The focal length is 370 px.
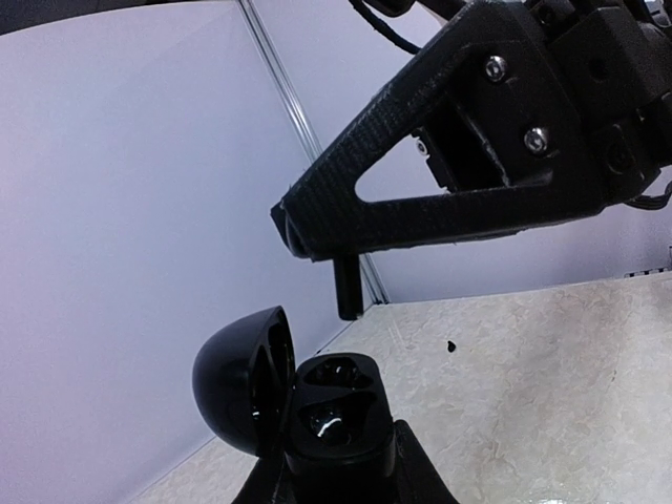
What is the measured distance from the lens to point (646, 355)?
1.096 feet

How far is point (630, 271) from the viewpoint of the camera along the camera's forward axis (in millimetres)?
554

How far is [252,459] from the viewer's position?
20.34 inches

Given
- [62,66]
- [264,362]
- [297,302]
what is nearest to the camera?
[264,362]

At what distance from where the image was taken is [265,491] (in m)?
0.059

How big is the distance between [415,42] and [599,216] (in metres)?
0.495

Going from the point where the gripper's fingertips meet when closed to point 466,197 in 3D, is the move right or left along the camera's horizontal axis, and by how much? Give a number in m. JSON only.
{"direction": "right", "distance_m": 0.030}

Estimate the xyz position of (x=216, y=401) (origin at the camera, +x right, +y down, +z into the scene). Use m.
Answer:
(-0.023, 0.028, 0.064)

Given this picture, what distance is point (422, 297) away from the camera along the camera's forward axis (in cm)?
94.0

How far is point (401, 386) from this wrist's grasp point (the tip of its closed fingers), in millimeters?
497

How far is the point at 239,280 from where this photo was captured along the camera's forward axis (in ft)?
2.509

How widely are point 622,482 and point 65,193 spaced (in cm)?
87.6

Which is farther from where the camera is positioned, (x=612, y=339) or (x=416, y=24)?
(x=416, y=24)

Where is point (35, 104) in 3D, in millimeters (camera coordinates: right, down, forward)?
(-573, -282, 500)

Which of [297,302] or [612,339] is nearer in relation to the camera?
[612,339]

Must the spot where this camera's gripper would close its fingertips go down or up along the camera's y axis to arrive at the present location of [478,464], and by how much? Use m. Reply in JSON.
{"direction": "down", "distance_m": 0.180}

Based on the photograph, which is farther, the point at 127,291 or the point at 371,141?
the point at 127,291

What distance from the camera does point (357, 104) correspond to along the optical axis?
2.687ft

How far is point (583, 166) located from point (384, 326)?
2.437 ft

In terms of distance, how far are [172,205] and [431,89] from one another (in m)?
0.702

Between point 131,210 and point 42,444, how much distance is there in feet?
1.543

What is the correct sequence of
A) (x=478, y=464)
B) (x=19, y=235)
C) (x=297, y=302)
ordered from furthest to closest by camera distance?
(x=297, y=302) → (x=19, y=235) → (x=478, y=464)

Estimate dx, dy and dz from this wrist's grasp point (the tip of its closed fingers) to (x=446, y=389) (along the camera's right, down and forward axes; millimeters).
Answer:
(158, 146, 404)

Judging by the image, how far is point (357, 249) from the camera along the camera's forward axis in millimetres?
84

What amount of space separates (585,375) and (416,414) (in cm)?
23.5

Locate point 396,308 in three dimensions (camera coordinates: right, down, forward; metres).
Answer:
(0.140, 0.130, 0.864)

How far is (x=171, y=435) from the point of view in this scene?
603 mm
